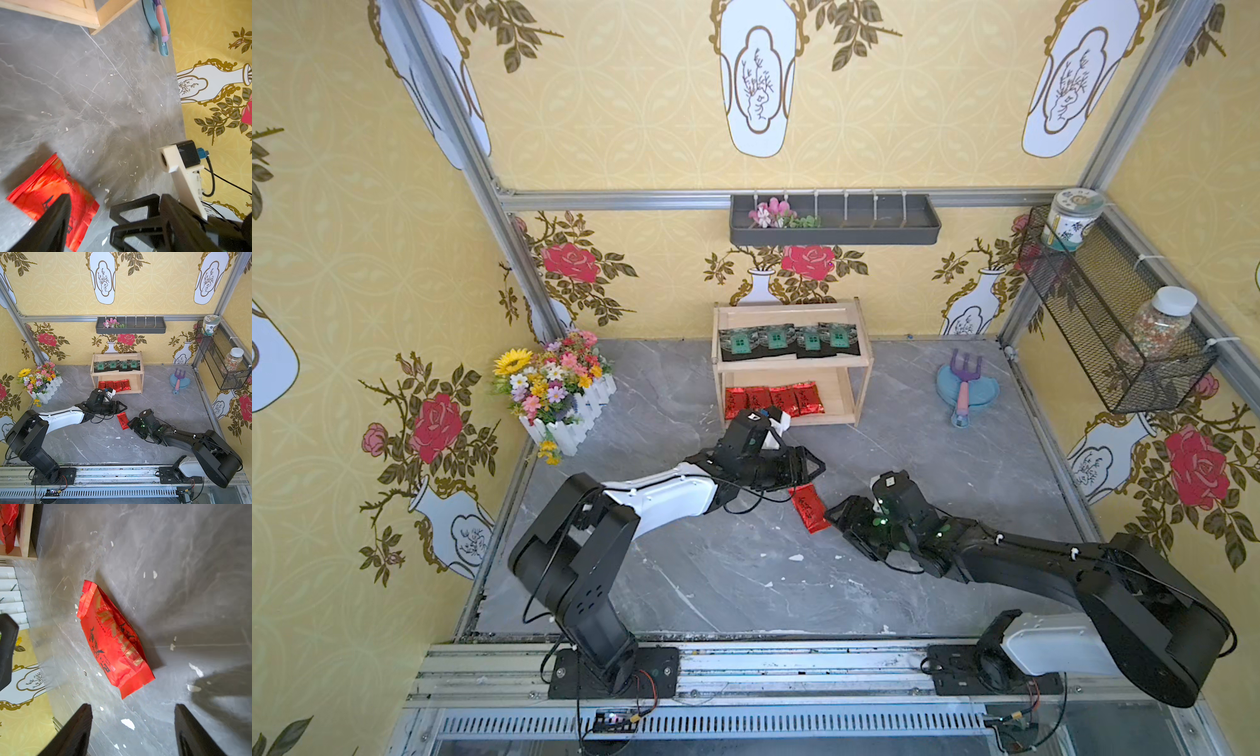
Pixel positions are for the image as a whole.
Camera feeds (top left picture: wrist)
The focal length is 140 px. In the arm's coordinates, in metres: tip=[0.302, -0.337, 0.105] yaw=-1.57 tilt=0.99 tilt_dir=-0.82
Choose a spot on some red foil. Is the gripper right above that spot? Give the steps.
Red foil: pixel (50, 189)
Where the gripper would land: (54, 180)
Offset right in the image ≈ -0.004 m
Offset up in the image ≈ -0.009 m
Image right, in the arm's axes = (cos(yaw), sin(yaw)) = (cos(-1.57), sin(-1.57)) = (0.001, -1.000)
Image up, in the arm's axes = (-sin(yaw), cos(yaw)) = (1.000, 0.001)
Move = offset right × image right + offset up × image up = -0.004 × (0.001, -1.000) + (-0.009) × (1.000, 0.001) = (-0.009, 0.004) m
New position = tip + move = (0.302, -0.337) + (-0.009, 0.004) = (0.293, -0.333) m
Length of the move = √((-0.009)² + 0.004²) = 0.010 m
Lined up (within 0.02 m)? 0.010 < 0.02, so yes
